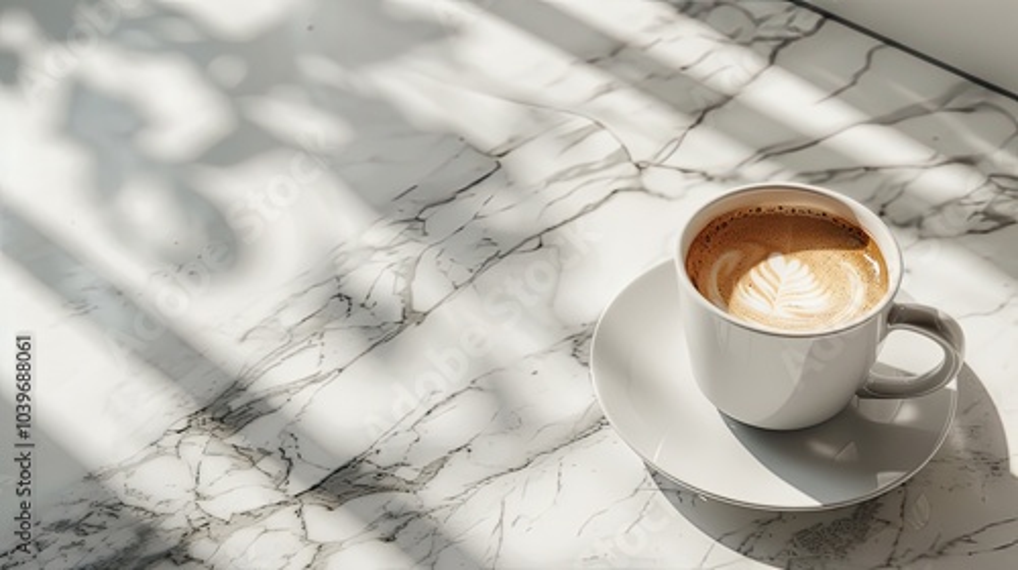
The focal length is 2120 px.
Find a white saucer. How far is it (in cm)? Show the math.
Pixel: (733, 446)
Edges: (591, 365), (909, 475)
Size in the image = √((909 − 591)² + (475 − 365)²) = 336 px
Physical size ≈ 13.0 cm
Depth = focal length × physical size / size in the image = 2120 × 13.0 / 336 = 82.0 cm
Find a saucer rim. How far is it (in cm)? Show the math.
Pixel: (723, 497)
Edges: (589, 367), (907, 481)
Size in the image = √((907 − 589)² + (481 − 367)²) = 338 px
Physical size ≈ 13.0 cm
Depth = focal length × physical size / size in the image = 2120 × 13.0 / 338 = 81.5 cm
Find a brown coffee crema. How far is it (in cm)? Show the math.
Pixel: (788, 267)
Edges: (687, 255), (886, 279)
Size in the image = √((886 − 687)² + (279 − 255)²) = 200 px
Physical size ≈ 7.8 cm
Depth = focal length × physical size / size in the image = 2120 × 7.8 / 200 = 82.7 cm
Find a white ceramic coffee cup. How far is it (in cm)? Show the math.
Pixel: (805, 357)
Edges: (681, 310), (962, 361)
Size in the image = √((962 − 681)² + (361 − 310)²) = 286 px
Physical size ≈ 10.7 cm
Depth = focal length × physical size / size in the image = 2120 × 10.7 / 286 = 79.3 cm
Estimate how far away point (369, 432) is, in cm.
86.8
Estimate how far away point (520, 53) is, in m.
1.022
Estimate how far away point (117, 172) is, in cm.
98.9
